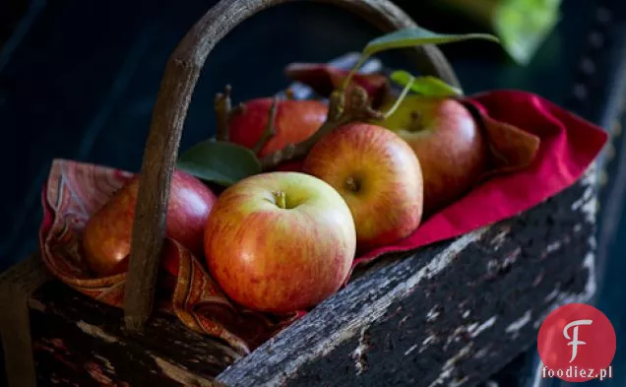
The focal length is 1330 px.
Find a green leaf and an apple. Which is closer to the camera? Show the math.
Green leaf: pixel (418, 39), depth ≈ 76.3 cm
Apple: pixel (280, 242), depth ≈ 67.0 cm
Depths: 67.0 < 76.3
Closer to the camera: apple
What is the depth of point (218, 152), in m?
0.771
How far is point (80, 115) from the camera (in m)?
1.116
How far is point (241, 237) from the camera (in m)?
0.674
